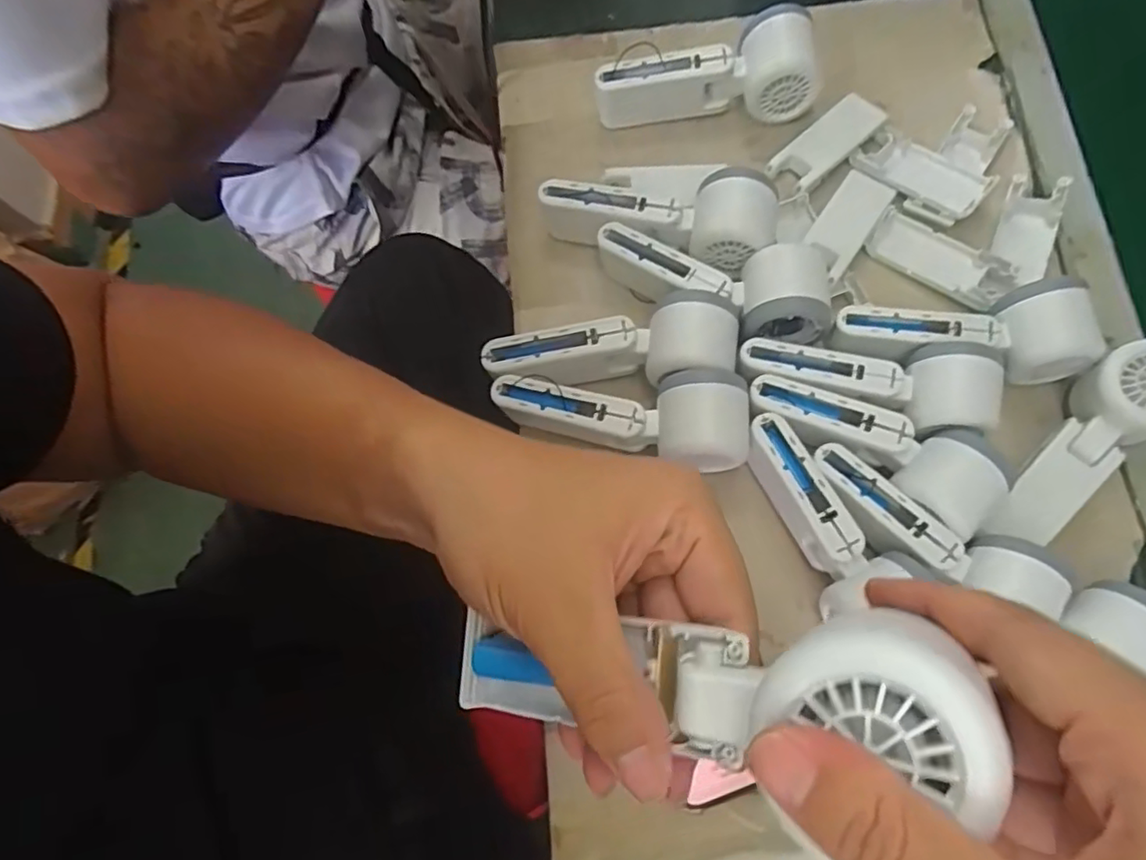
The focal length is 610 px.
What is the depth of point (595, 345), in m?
0.378
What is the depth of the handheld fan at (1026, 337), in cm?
40.8
